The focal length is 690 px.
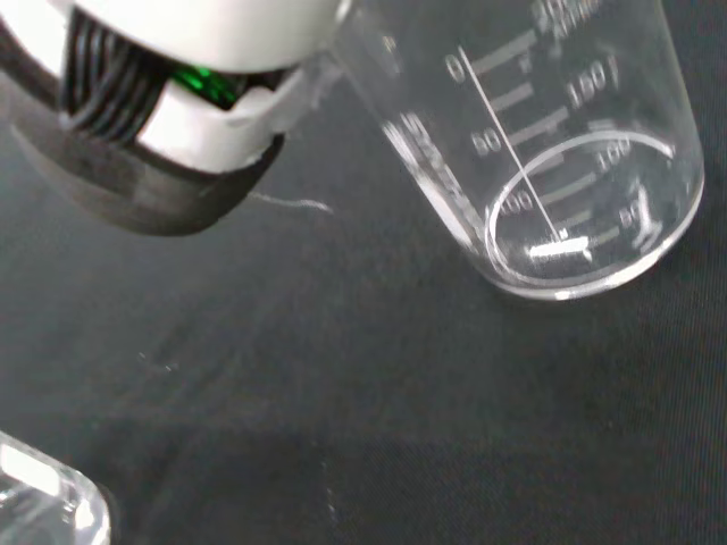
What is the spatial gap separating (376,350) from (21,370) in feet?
0.62

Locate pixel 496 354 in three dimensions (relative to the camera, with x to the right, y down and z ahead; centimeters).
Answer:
(3.4, 2.1, 17.9)

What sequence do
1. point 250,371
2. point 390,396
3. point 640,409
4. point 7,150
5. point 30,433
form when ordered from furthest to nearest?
point 7,150
point 30,433
point 250,371
point 390,396
point 640,409

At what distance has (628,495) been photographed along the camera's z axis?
141mm

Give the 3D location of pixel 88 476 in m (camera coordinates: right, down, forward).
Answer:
(-0.094, 0.069, 0.237)

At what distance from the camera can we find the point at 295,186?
0.930 ft

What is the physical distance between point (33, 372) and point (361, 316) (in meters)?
0.17

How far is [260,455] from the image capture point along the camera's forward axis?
201mm

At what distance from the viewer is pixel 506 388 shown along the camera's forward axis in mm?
171

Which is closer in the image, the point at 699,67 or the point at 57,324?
the point at 699,67

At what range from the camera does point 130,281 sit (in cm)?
30.8

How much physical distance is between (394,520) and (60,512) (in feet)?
0.38

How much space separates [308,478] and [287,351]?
1.88 inches

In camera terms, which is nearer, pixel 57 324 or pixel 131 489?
pixel 131 489

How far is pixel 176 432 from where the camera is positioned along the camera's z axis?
227 millimetres

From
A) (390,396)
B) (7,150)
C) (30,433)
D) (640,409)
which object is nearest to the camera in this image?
(640,409)

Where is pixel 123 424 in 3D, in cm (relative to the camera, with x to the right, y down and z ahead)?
(-8.5, 5.3, 24.5)

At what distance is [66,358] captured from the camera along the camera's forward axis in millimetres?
294

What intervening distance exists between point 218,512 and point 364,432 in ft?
0.16

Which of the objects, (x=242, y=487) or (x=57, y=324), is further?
(x=57, y=324)

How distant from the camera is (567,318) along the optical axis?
174 mm

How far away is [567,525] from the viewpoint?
0.14 meters

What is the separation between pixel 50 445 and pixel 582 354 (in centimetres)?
19.8
